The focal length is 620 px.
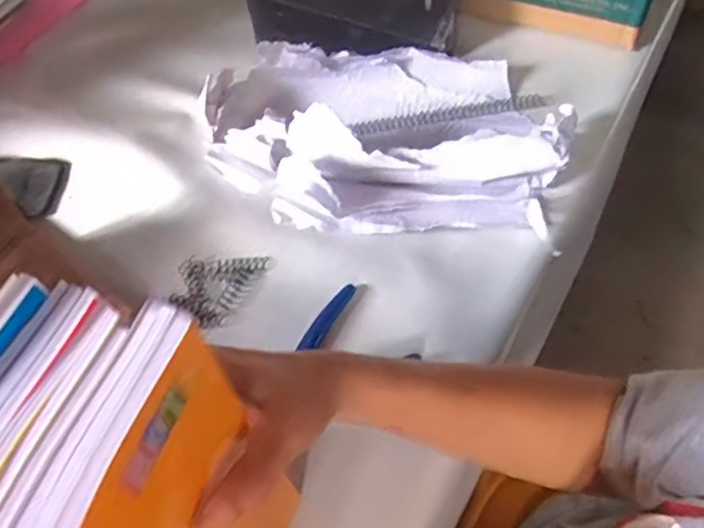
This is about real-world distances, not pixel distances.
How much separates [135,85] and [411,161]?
0.327m

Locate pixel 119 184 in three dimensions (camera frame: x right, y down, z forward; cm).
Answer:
(-21.6, -7.4, 57.7)

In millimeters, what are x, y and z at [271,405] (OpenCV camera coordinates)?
(-37, 65, 285)

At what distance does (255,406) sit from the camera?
28.1 centimetres

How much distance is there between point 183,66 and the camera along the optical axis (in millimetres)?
656

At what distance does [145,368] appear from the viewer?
0.661 feet

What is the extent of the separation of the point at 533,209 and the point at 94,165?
40.0 cm

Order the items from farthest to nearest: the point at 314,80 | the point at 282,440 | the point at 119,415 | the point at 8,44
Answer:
the point at 8,44
the point at 314,80
the point at 282,440
the point at 119,415

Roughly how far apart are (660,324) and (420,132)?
3.230 ft

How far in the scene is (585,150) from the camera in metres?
0.576

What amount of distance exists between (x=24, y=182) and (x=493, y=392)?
463mm

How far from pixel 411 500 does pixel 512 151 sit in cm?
29.7

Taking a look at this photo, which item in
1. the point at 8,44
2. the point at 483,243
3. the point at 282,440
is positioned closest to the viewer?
the point at 282,440

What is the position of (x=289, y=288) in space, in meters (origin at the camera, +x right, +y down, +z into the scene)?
(-0.051, 0.020, 0.507)

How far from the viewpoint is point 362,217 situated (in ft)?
1.700

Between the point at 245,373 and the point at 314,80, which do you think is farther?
the point at 314,80

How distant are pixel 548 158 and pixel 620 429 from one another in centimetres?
24.4

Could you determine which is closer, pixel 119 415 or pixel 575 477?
pixel 119 415

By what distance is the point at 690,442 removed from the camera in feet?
0.948

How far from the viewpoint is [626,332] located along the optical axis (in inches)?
52.31

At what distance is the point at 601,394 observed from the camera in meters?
0.365

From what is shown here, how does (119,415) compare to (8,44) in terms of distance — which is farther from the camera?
(8,44)

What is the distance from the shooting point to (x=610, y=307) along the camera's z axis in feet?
4.384
